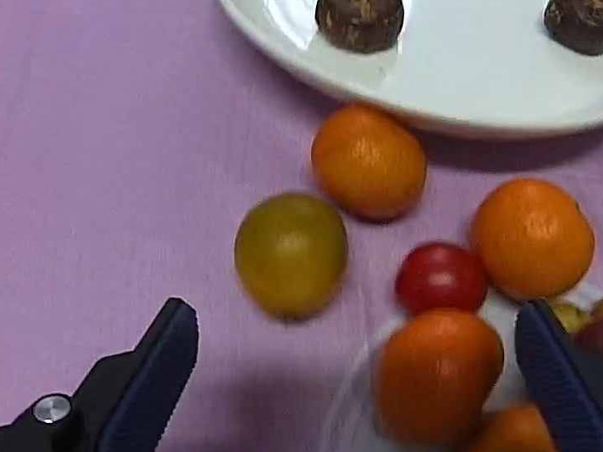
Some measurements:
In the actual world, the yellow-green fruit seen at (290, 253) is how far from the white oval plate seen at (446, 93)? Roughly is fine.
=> 12 centimetres.
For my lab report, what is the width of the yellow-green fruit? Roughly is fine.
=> 4 centimetres.
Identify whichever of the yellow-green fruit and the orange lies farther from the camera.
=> The yellow-green fruit.
